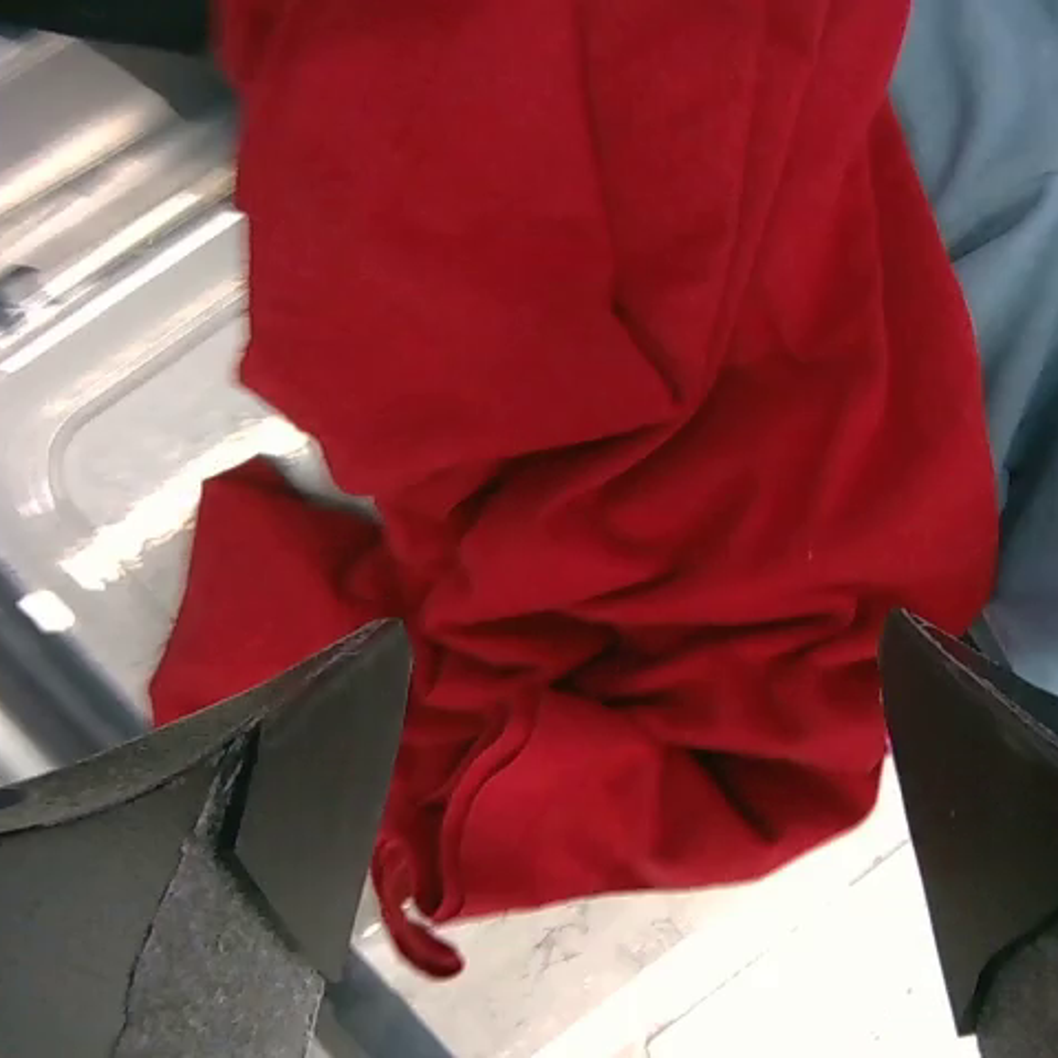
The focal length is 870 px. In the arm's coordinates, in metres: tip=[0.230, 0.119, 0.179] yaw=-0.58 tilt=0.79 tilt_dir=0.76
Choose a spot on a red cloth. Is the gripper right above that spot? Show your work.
Red cloth: at (605, 298)
Where the gripper would land: (577, 572)
Error right in the image ≈ 0.005 m
Error up in the image ≈ 0.067 m
Image right, in the arm's axes = (cos(yaw), sin(yaw)) = (cos(-0.58), sin(-0.58)) = (0.836, -0.548)
Image up, in the arm's axes = (-sin(yaw), cos(yaw)) = (0.548, 0.836)
Move = error right · image right + error up · image up = 0.005 · (0.836, -0.548) + 0.067 · (0.548, 0.836) = (0.041, 0.053) m
Goal = tip + move = (0.230, 0.119) + (0.041, 0.053) = (0.271, 0.172) m
Length of the move = √(0.041² + 0.053²) = 0.067 m
Lined up (within 0.02 m)? 0.067 ≥ 0.02, so no
